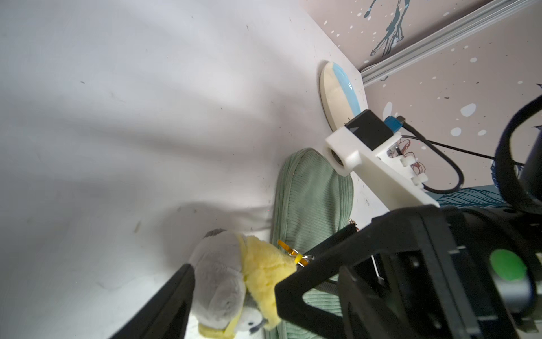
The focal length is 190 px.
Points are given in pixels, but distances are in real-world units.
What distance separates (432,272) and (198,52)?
24.5 centimetres

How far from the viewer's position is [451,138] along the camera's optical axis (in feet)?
1.845

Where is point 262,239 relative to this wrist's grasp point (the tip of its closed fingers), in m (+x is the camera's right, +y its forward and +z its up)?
(-0.006, 0.117, -0.026)

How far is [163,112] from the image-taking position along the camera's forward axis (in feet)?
0.535

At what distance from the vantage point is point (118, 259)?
12.4 cm

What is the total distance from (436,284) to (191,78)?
226mm

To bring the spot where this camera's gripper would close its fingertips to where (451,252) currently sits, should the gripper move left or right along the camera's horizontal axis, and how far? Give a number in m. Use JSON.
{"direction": "right", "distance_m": 0.086}

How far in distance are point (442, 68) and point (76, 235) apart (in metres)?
0.875

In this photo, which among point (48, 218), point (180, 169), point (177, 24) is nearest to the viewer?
point (48, 218)

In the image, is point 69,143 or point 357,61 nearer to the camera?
point 69,143

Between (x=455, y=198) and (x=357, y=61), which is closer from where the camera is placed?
(x=455, y=198)

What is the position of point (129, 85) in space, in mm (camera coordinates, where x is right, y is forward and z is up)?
(-108, 149, 59)

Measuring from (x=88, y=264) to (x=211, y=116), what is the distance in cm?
14.1

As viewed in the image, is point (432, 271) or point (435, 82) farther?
point (435, 82)

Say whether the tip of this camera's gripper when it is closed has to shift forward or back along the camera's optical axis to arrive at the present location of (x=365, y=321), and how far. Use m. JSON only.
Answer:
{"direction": "back", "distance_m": 0.025}

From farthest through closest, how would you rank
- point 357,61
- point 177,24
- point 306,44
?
point 357,61, point 306,44, point 177,24

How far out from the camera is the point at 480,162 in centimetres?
51.9

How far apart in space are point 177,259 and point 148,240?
26 mm

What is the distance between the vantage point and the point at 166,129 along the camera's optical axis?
16.2 cm

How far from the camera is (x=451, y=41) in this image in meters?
0.572

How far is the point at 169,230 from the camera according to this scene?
5.84 inches

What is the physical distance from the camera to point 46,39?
12.1cm

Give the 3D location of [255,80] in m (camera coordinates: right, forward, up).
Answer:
(-0.016, 0.260, 0.108)

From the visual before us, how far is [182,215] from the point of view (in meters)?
0.157

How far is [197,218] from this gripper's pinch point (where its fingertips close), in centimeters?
9.3

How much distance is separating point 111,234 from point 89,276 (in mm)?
23

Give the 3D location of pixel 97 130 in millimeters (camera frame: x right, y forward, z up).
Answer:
(-116, 129, 23)
